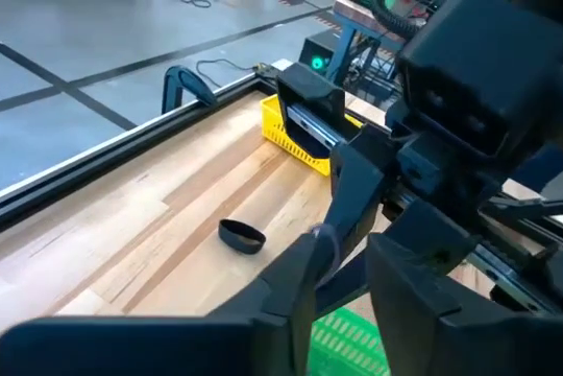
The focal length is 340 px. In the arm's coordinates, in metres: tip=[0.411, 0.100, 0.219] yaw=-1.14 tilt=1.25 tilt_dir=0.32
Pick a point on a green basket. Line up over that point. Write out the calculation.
Green basket: pixel (347, 354)
Where the gripper would land: below the image
Error right in the image ≈ 0.089 m
Error up in the image ≈ 0.070 m
Image right, in the arm's axes = (cos(yaw), sin(yaw)) = (cos(-1.14), sin(-1.14)) = (0.418, -0.909)
Image up, in the arm's axes = (-sin(yaw), cos(yaw)) = (0.909, 0.418)
Move = error right * image right + error up * image up = 0.089 * (0.418, -0.909) + 0.070 * (0.909, 0.418) = (0.101, -0.052) m
New position = tip + move = (0.411, 0.100) + (0.101, -0.052) = (0.512, 0.048) m
Distance to move = sqrt(0.101^2 + (-0.052)^2) = 0.114 m
Lined up to begin with (within 0.02 m)? 0.114 >= 0.02, so no
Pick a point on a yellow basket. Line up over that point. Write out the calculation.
Yellow basket: pixel (273, 131)
Where the gripper would land: below the image
Error right in the image ≈ -0.015 m
Error up in the image ≈ 0.383 m
Image right, in the arm's axes = (cos(yaw), sin(yaw)) = (cos(-1.14), sin(-1.14)) = (0.418, -0.909)
Image up, in the arm's axes = (-sin(yaw), cos(yaw)) = (0.909, 0.418)
Move = error right * image right + error up * image up = -0.015 * (0.418, -0.909) + 0.383 * (0.909, 0.418) = (0.342, 0.174) m
New position = tip + move = (0.411, 0.100) + (0.342, 0.174) = (0.753, 0.274) m
Distance to move = sqrt(0.342^2 + 0.174^2) = 0.384 m
Lined up to begin with (within 0.02 m)? 0.384 >= 0.02, so no
